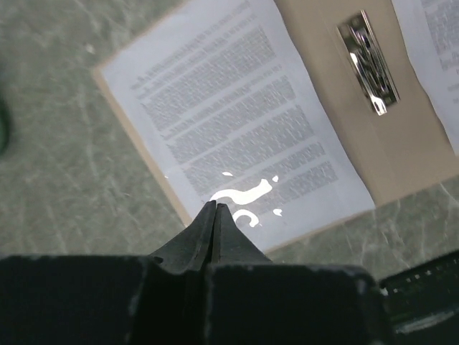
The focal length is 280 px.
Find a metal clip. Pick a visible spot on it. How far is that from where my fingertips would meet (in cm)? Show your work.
Where the fingertips would meet: pixel (217, 207), depth ≈ 14.9 cm
Metal clip: pixel (368, 64), depth ≈ 28.9 cm
Ahead = object depth - fingertip depth = 28.9 - 14.9 = 14.0 cm
Right of the fingertips ≈ 15.2 cm
Down from the fingertips ≈ -13.2 cm
Distance = √(ahead² + right² + down²) = √(14.0² + 15.2² + (-13.2)²) = 24.5 cm
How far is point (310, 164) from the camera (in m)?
0.327
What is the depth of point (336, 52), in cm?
29.0
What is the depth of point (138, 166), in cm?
36.0
